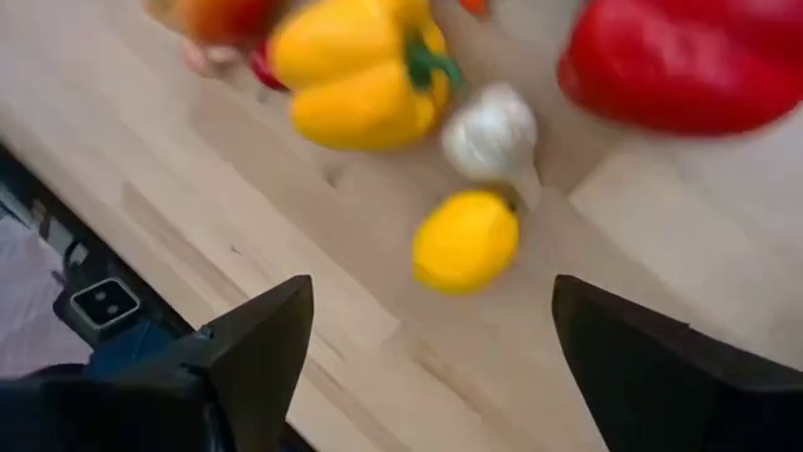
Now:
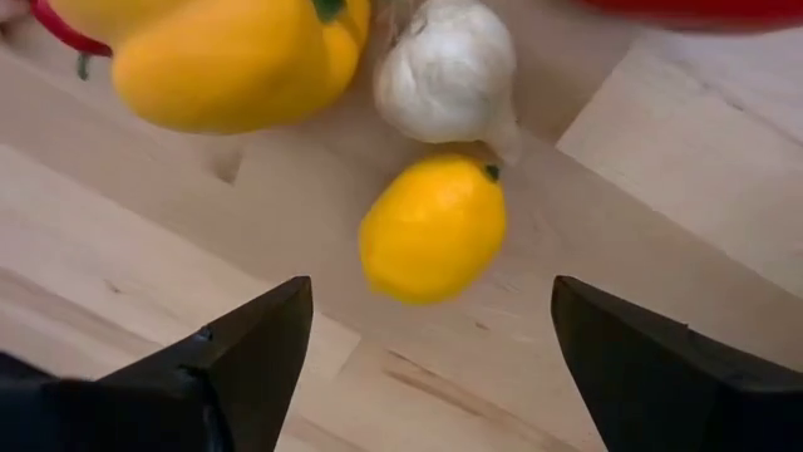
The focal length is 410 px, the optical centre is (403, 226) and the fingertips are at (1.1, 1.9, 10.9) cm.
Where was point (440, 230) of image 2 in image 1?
[466, 242]
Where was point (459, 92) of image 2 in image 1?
[492, 148]
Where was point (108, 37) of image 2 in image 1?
[293, 85]
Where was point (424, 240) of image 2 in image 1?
[454, 244]
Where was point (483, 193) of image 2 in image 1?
[502, 220]
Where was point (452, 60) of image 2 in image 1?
[489, 126]
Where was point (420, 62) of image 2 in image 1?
[470, 125]
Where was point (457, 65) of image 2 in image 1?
[492, 131]
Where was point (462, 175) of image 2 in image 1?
[488, 204]
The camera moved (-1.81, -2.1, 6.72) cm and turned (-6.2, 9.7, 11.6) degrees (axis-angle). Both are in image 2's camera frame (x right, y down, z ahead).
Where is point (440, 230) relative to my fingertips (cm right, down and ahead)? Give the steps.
In image 1: (466, 242)
Lens distortion: small
With the camera's turn undone = (466, 242) rotated by (6.2, -9.7, -11.6) degrees = (394, 192)
Parallax in x = 394 − 440 = -46 px
Pixels from centre = 394 − 403 = -9 px
Depth = (focal length × move right − pixels from centre × move ahead) ÷ parallax = (410 × (-1.81) − (-9) × 6.72) ÷ (-46) = (-742.1 − (-60.48)) ÷ (-46) = -681.62 ÷ (-46) = 14.8 cm
Right of the camera = (x − centre x) × depth ÷ focal length = (440 − 403) × 14.8 ÷ 410 = 1.3 cm
Down from the camera = (y − centre y) × depth ÷ focal length = (230 − 226) × 14.8 ÷ 410 = 0.1 cm
From the fingertips = (right, down, depth) − fingertips = (1.3, 0.1, 14.8) − (1.1, 1.9, 10.9) = (0.2, -1.8, 3.9) cm
Would closing now pinch that exact spot? no
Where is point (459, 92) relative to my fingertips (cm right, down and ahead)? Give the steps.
In image 1: (492, 148)
Lens distortion: small
With the camera's turn undone = (492, 148) rotated by (6.2, -9.7, -11.6) degrees = (401, 93)
Parallax in x = 401 − 459 = -58 px
Pixels from centre = 401 − 403 = -2 px
Depth = (focal length × move right − pixels from centre × move ahead) ÷ parallax = (410 × (-1.81) − (-2) × 6.72) ÷ (-58) = (-742.1 − (-13.44)) ÷ (-58) = -728.66 ÷ (-58) = 12.6 cm
Right of the camera = (x − centre x) × depth ÷ focal length = (459 − 403) × 12.6 ÷ 410 = 1.7 cm
Down from the camera = (y − centre y) × depth ÷ focal length = (92 − 226) × 12.6 ÷ 410 = -4.1 cm
From the fingertips = (right, down, depth) − fingertips = (1.7, -4.1, 12.6) − (1.1, 1.9, 10.9) = (0.6, -6.0, 1.7) cm
Would closing now pinch that exact spot? no
